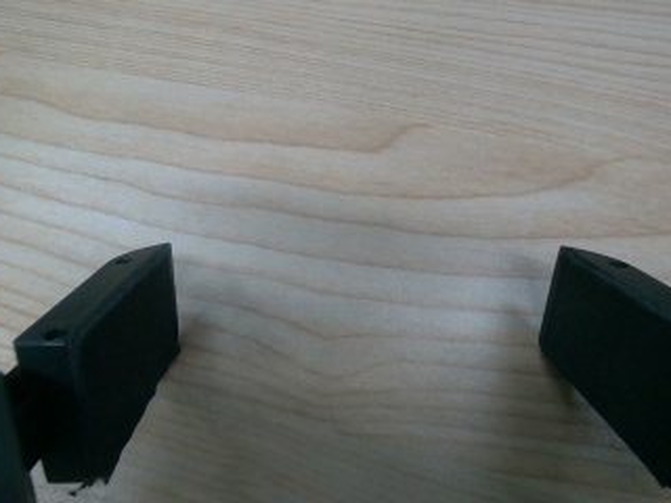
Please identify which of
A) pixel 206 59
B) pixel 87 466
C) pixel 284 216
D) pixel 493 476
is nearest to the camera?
pixel 87 466

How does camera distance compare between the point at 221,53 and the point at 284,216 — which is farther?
the point at 221,53

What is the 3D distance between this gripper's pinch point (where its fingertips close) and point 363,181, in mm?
27

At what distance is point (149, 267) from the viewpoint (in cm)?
7.8

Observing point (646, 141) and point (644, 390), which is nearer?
point (644, 390)

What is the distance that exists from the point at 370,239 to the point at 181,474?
0.07 metres

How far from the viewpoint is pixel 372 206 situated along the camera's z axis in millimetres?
119

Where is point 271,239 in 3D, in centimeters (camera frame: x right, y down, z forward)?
(-1.6, -0.3, 11.3)

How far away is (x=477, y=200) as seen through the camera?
121 millimetres

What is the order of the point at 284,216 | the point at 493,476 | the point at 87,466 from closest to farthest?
the point at 87,466
the point at 493,476
the point at 284,216

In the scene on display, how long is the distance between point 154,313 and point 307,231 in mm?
47

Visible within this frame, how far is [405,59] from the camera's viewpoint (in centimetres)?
14.5

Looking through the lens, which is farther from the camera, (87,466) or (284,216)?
(284,216)

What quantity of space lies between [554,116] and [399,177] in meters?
0.05

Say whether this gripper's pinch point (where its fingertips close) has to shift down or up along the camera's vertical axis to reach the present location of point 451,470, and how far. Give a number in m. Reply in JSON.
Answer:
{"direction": "down", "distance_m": 0.037}

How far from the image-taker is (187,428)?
0.305 ft

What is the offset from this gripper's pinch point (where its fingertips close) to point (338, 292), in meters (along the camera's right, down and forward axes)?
(-0.003, 0.003, -0.005)

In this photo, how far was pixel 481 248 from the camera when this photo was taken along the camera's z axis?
11.4cm

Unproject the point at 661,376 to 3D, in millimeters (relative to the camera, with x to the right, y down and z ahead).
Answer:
(46, 18, 66)

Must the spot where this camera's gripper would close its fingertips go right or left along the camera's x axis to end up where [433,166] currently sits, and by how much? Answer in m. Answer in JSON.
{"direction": "right", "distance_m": 0.023}

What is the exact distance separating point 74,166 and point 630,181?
151mm

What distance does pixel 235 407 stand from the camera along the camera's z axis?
9.5 cm

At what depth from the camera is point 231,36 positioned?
0.15 m

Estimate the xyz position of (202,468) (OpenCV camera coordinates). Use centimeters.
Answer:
(-2.7, 4.3, 9.0)

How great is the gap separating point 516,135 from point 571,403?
73 millimetres

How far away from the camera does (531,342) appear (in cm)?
10.4

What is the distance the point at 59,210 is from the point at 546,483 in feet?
0.42
